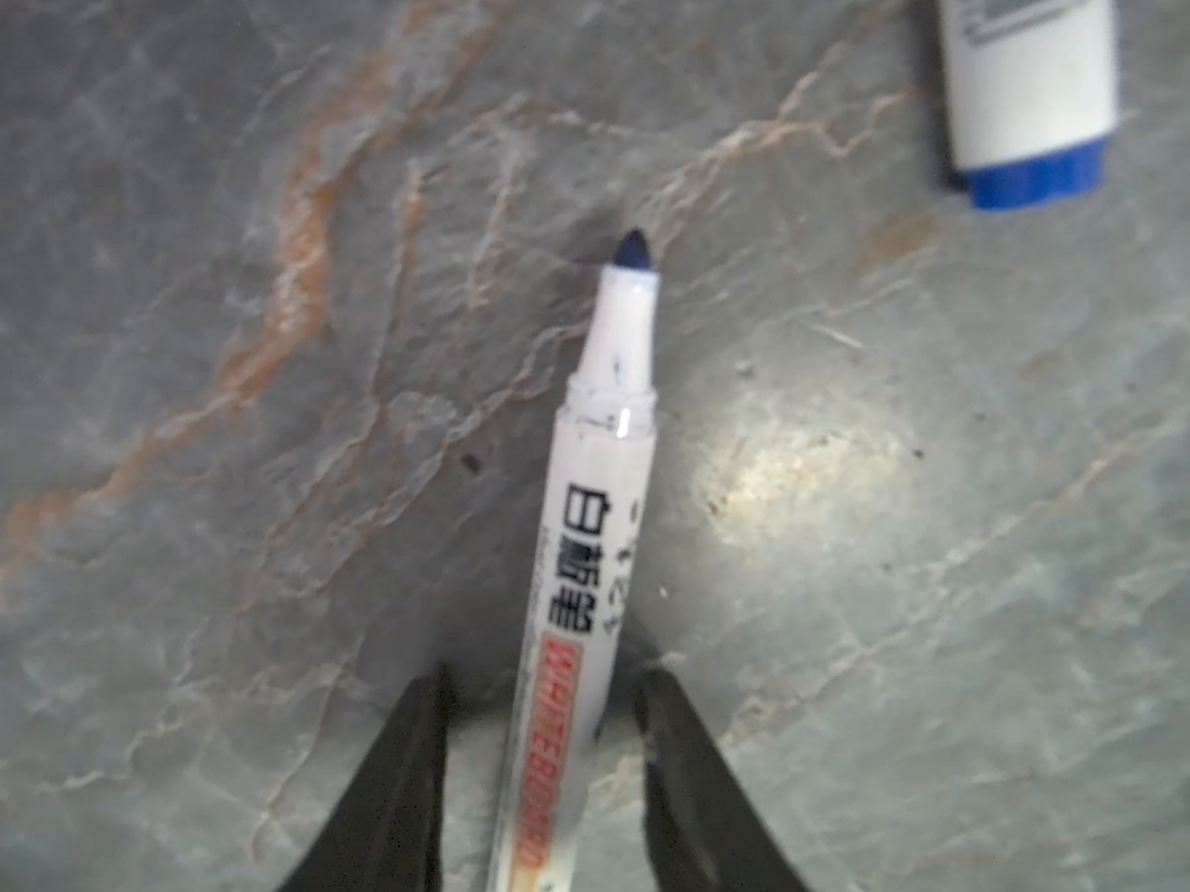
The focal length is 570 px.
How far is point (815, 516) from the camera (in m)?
0.087
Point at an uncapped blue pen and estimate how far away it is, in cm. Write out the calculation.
Position in the image: (588, 520)
Edge pixels: (533, 561), (632, 577)
Size in pixels = √((632 - 533)² + (577 - 561)²) = 100 px
Actual size ≈ 1.4 cm
Depth = focal length · actual size / size in pixels = 570 · 1.4 / 100 = 8.0 cm
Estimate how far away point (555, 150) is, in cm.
7.5
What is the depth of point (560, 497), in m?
0.077
